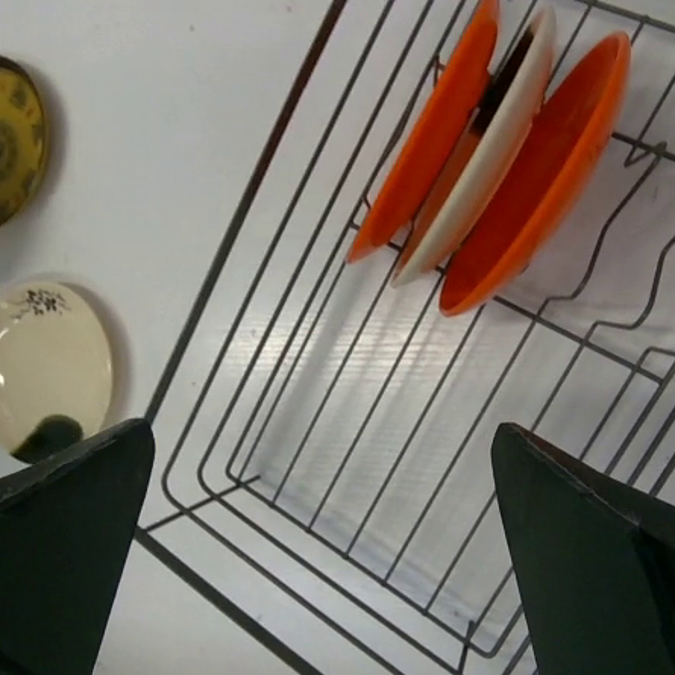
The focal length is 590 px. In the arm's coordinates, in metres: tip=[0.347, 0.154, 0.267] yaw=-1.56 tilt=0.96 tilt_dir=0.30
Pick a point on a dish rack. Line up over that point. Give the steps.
Dish rack: pixel (241, 211)
Spot straight below the gripper: (475, 407)
Error right in the image ≈ -0.166 m
Error up in the image ≈ 0.138 m
Image right, in the arm's axes = (cos(yaw), sin(yaw)) = (cos(-1.56), sin(-1.56)) = (0.011, -1.000)
Image up, in the arm's axes = (-sin(yaw), cos(yaw)) = (1.000, 0.011)
Move = error right · image right + error up · image up = -0.166 · (0.011, -1.000) + 0.138 · (1.000, 0.011) = (0.136, 0.168) m
New position = tip + move = (0.347, 0.154) + (0.136, 0.168) = (0.483, 0.322) m
Distance to move = √(0.136² + 0.168²) = 0.216 m
Lined up before moving (within 0.02 m)? 0.216 ≥ 0.02, so no
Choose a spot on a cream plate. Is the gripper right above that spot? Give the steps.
Cream plate: pixel (489, 150)
Spot straight below the gripper: (475, 407)
Error right in the image ≈ 0.028 m
Error up in the image ≈ 0.110 m
Image right, in the arm's axes = (cos(yaw), sin(yaw)) = (cos(-1.56), sin(-1.56)) = (0.011, -1.000)
Image up, in the arm's axes = (-sin(yaw), cos(yaw)) = (1.000, 0.011)
Move = error right · image right + error up · image up = 0.028 · (0.011, -1.000) + 0.110 · (1.000, 0.011) = (0.110, -0.027) m
New position = tip + move = (0.347, 0.154) + (0.110, -0.027) = (0.457, 0.127) m
Distance to move = √(0.110² + (-0.027)²) = 0.113 m
Lined up (within 0.02 m)? 0.113 ≥ 0.02, so no
